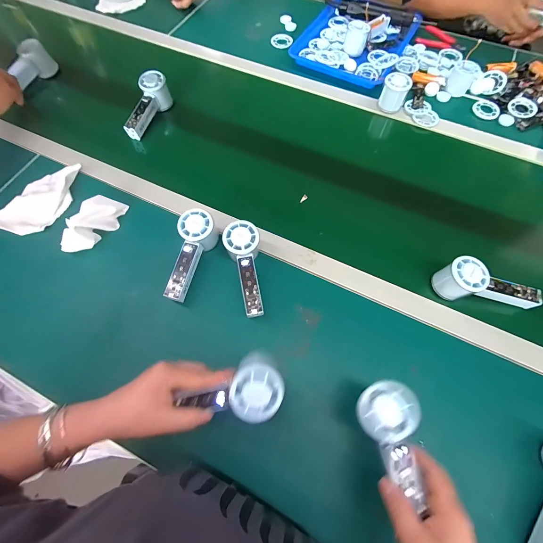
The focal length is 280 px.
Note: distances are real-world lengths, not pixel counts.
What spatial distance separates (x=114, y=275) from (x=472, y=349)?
59.2 centimetres

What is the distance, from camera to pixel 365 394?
32.5 cm

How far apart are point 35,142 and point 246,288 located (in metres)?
0.615

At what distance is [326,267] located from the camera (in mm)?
479

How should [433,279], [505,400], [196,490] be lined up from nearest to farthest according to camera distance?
[196,490] → [505,400] → [433,279]

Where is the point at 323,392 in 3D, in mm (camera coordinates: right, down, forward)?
(79, 185, 422)

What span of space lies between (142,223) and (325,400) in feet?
1.467

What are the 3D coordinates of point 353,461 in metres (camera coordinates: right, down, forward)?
(0.113, 0.262, 0.382)

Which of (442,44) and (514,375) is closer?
(514,375)

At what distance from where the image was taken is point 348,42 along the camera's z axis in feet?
2.303

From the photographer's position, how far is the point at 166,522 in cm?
22.9

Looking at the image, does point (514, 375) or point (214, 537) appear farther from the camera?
point (514, 375)

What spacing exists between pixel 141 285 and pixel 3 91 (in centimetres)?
52.8

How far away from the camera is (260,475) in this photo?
0.380 m

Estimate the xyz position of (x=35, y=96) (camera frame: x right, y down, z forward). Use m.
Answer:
(-0.588, -0.436, 0.689)

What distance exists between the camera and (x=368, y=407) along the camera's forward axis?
1.050 feet

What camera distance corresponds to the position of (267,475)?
38.1cm

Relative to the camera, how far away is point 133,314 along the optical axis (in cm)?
45.9

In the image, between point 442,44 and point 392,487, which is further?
point 442,44

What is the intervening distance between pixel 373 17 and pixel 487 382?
34.91 inches

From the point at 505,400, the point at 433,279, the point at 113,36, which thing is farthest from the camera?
the point at 113,36

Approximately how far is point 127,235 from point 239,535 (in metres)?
0.472

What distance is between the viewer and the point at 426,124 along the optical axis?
62.1 centimetres
